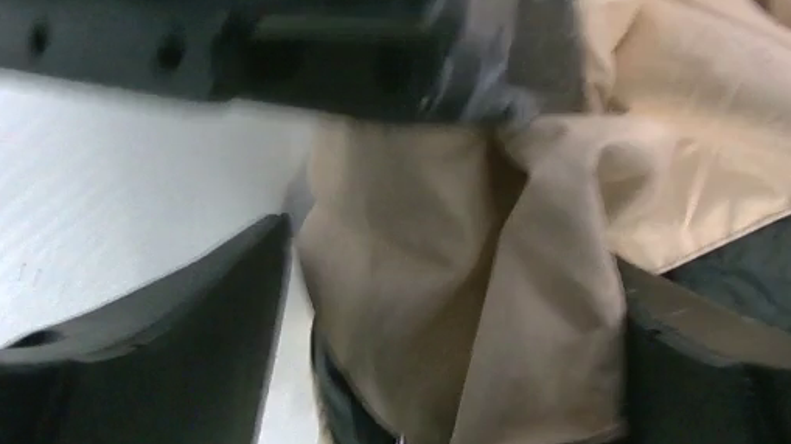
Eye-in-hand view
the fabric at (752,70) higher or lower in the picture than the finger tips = higher
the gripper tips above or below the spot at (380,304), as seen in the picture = above
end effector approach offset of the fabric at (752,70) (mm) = 33
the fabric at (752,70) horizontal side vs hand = right
